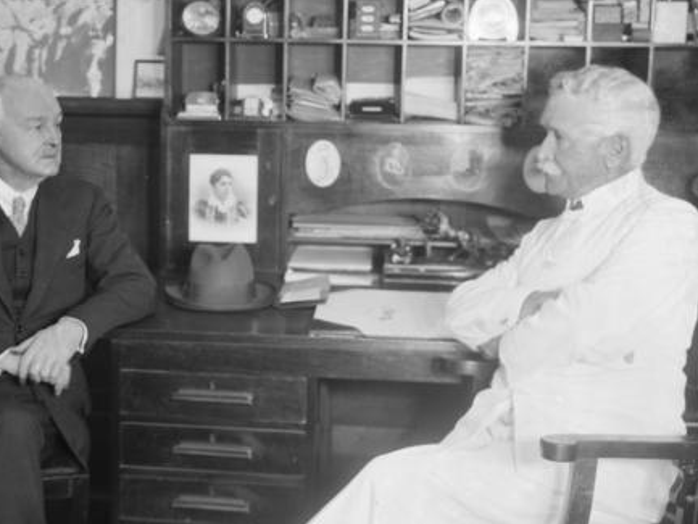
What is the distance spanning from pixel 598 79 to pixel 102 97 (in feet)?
6.33

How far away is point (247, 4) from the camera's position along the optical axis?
3542 millimetres

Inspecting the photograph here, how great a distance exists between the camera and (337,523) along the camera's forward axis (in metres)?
2.43

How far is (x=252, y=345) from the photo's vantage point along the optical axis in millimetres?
2879

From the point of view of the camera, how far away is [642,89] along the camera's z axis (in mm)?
2549

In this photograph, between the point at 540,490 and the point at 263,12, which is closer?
the point at 540,490

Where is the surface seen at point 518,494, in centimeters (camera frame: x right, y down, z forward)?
(38, 52, 240)

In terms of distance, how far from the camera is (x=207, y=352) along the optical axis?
2.89m

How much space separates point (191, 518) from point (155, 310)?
613 mm

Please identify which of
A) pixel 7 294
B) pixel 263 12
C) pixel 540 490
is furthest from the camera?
pixel 263 12

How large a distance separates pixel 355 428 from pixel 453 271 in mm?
744

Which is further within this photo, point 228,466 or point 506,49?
point 506,49

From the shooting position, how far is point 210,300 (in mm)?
3124

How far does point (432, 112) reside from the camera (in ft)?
11.5

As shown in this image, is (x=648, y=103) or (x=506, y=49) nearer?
(x=648, y=103)

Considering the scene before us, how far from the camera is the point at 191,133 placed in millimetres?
3519

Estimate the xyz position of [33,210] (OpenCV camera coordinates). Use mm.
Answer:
(-911, -149, 2981)

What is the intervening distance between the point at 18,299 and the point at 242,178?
3.06 ft

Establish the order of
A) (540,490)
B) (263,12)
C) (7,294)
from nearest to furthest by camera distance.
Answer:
(540,490) < (7,294) < (263,12)

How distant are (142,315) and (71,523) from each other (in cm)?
60

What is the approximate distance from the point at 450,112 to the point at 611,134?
1.02 metres

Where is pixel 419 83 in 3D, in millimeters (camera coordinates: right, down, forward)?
(248, -628, 3688)

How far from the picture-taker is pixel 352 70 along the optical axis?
370 cm
